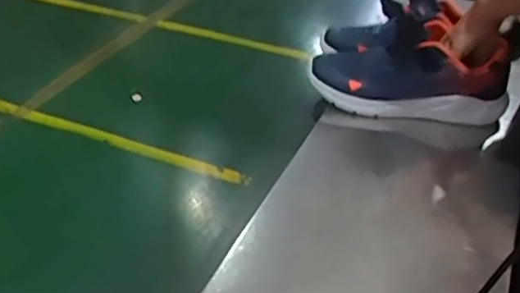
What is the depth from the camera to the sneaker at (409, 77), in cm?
79.7
